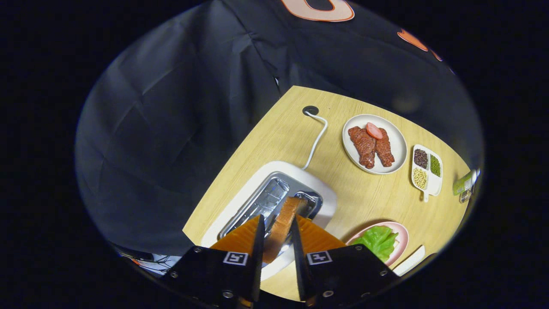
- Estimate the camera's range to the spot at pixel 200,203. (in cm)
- It's 40.0 centimetres away.
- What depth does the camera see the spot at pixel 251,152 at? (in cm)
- It's about 44.6 centimetres away.
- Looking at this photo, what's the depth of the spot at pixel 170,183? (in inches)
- About 24.0 inches.
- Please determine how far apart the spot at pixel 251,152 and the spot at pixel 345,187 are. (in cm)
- Estimated: 30.5 centimetres.
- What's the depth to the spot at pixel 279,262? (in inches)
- About 5.1 inches from the camera.
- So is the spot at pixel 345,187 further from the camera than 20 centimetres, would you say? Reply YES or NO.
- YES.
